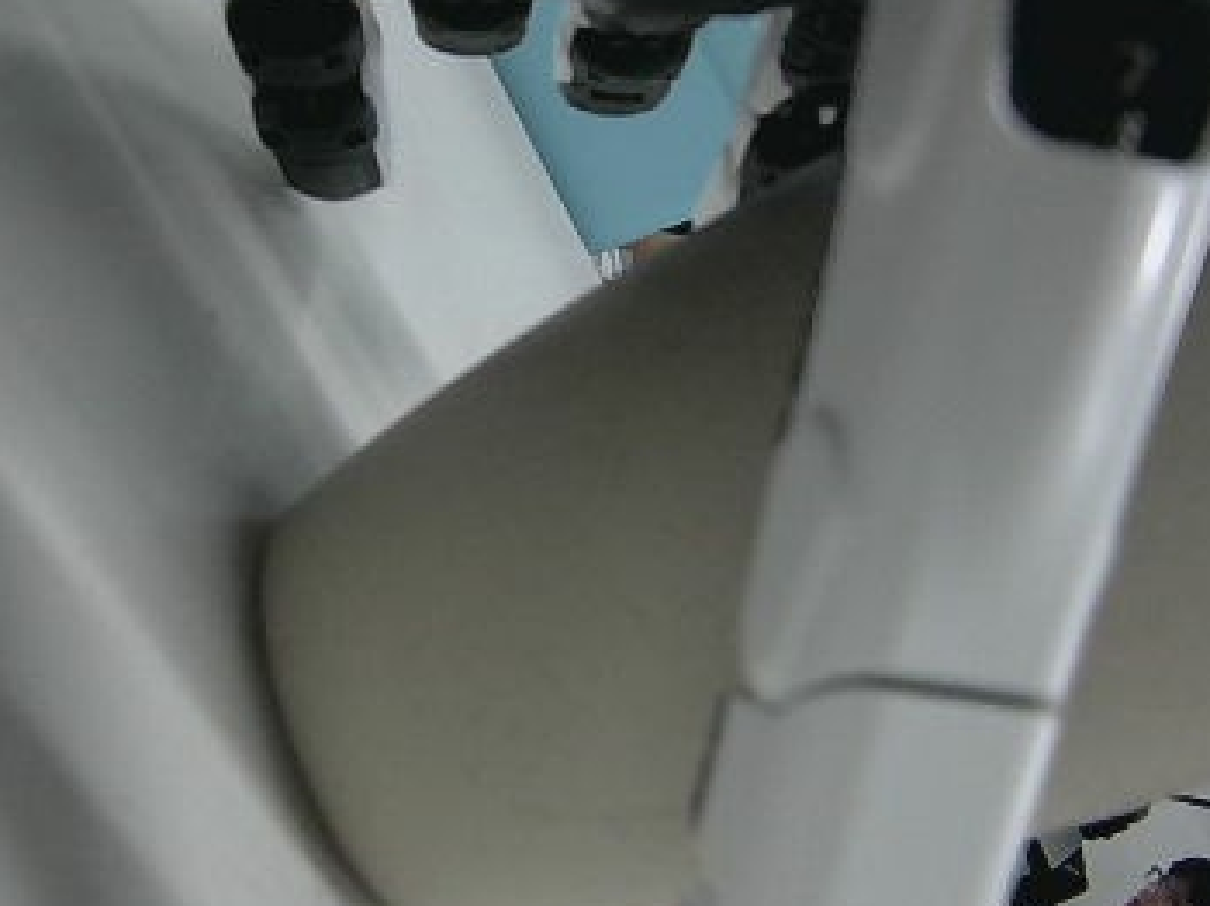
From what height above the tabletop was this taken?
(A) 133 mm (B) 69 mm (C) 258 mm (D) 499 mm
(B)
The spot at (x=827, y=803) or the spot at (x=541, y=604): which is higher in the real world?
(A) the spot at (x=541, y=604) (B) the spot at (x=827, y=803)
(B)
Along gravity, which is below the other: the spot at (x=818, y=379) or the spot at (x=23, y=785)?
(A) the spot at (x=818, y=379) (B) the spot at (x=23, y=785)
(B)
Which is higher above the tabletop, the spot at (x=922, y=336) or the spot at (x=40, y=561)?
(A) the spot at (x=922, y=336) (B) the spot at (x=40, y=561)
(A)
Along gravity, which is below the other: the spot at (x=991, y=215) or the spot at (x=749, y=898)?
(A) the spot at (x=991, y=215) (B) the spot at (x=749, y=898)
(B)
